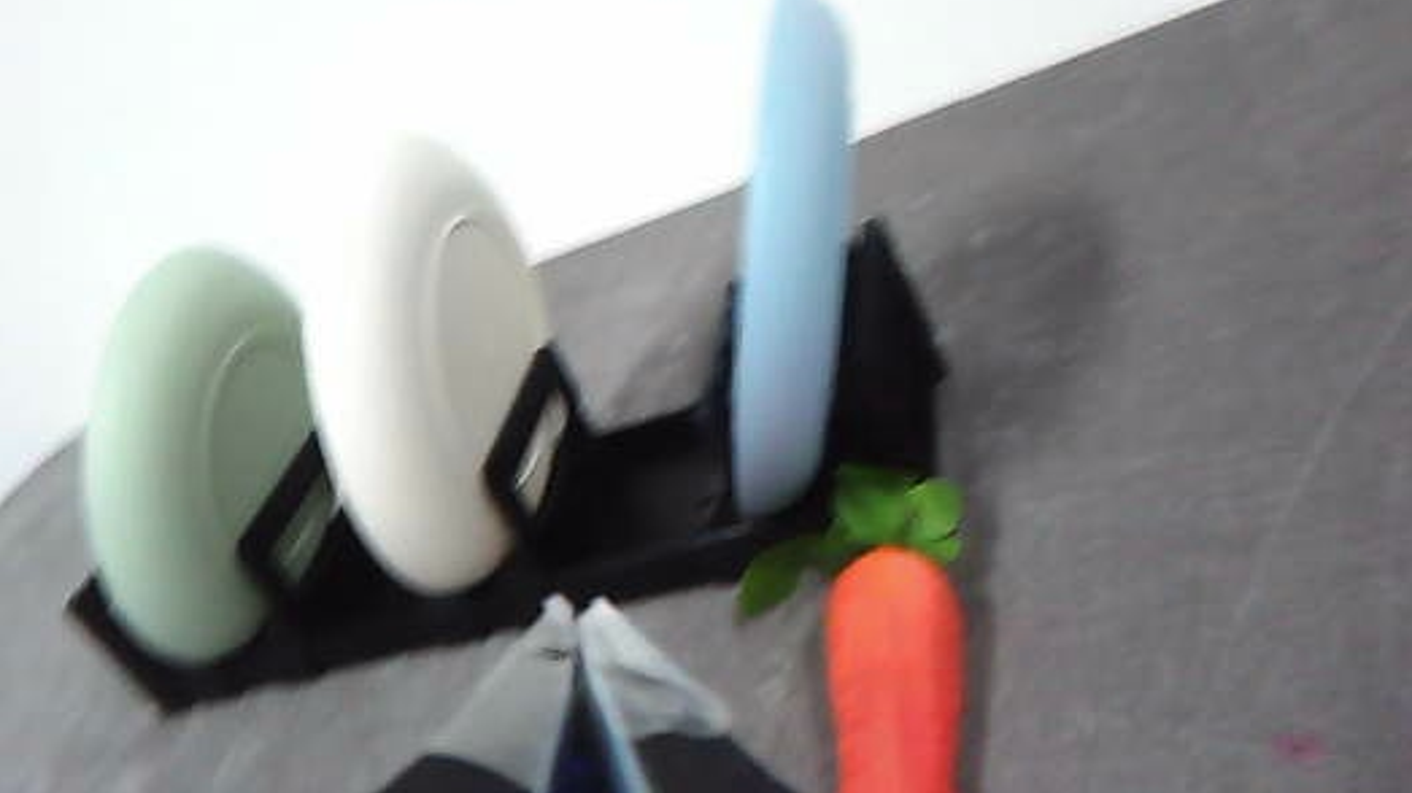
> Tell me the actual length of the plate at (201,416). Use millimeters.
179 millimeters
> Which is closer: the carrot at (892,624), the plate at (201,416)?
the carrot
